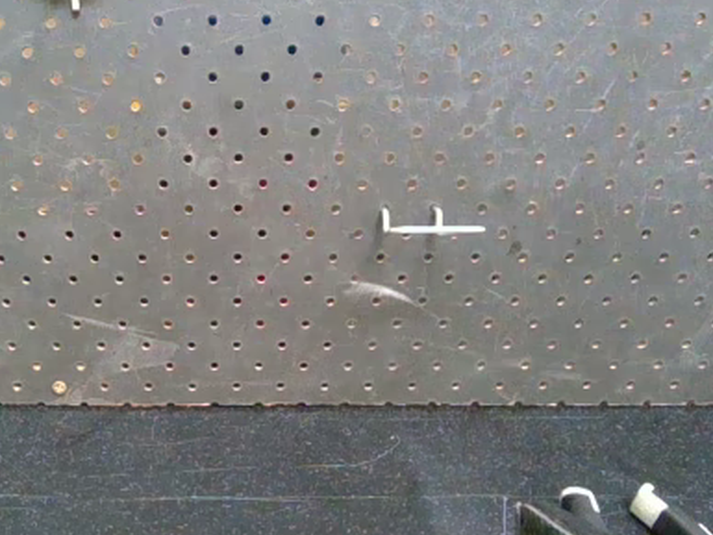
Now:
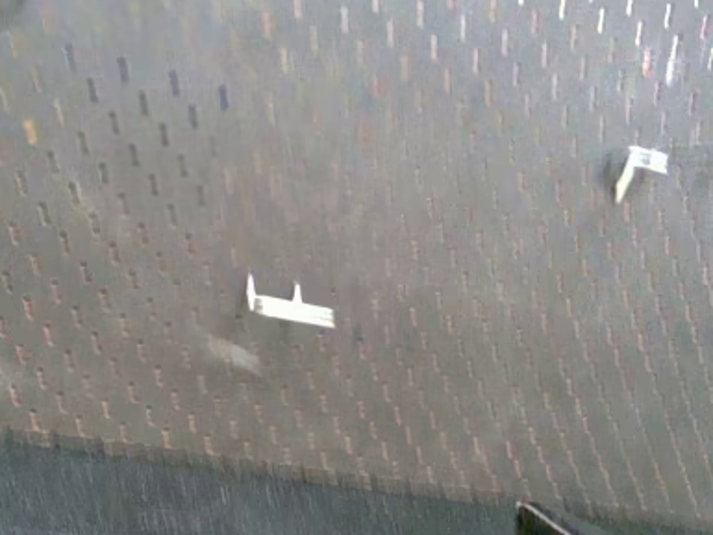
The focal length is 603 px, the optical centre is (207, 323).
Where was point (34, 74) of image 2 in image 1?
[131, 56]
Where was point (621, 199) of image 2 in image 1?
out of view
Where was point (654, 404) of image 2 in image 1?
out of view
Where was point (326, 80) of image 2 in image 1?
out of view
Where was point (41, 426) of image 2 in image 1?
[202, 399]
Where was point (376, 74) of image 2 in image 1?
out of view
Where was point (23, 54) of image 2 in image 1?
[117, 39]
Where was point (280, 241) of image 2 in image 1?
[411, 165]
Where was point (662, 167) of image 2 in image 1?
out of view
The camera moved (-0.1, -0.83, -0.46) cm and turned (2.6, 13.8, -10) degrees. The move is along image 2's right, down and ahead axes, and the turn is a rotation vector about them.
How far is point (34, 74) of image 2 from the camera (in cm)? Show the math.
Match in image 1: (131, 56)
Lens distortion: small
Without the rotation = (131, 56) rotated by (-2.6, -13.8, 10) degrees = (28, 53)
Shift in y = 53 - 74 = -21 px
Pixels from centre = 53 - 323 = -270 px
Depth = (focal length × move down - pixels from centre × move ahead) / shift = (603 × (-0.83) - (-270) × (-0.46)) / (-21) = (-500.49 - 124.2) / (-21) = -624.69 / (-21) = 29.7 cm
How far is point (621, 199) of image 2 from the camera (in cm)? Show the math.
Match in image 1: out of view, so can't triangulate
Estimated depth ≈ 35.3 cm
